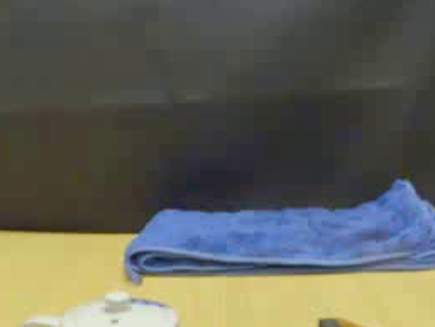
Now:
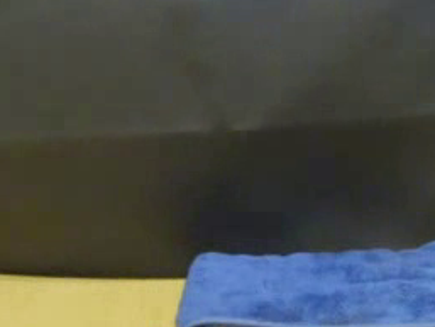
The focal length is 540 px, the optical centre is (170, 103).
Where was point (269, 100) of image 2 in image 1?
[213, 78]
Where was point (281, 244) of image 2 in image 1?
[231, 204]
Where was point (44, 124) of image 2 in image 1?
[31, 100]
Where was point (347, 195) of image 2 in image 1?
[287, 160]
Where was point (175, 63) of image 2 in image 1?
[134, 49]
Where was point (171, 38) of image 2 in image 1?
[131, 29]
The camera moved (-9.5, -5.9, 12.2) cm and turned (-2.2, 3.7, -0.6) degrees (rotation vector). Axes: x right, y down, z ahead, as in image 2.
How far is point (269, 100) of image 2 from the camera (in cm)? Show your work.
Match in image 1: (213, 78)
Lens distortion: small
Without the rotation = (213, 78) rotated by (2.2, -3.7, 0.6) degrees = (178, 58)
Shift in x = 178 - 269 = -91 px
Pixels from centre = 178 - 170 = 8 px
Depth = (focal length * move right - pixels from centre * move ahead) / shift = (540 * (-9.5) - 8 * 12.2) / (-91) = (-5130 - 97.6) / (-91) = -5227.6 / (-91) = 57.4 cm
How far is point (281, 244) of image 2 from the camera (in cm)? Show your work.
Match in image 1: (231, 204)
Lens distortion: too large to triangulate
Estimated depth ≈ 59.4 cm
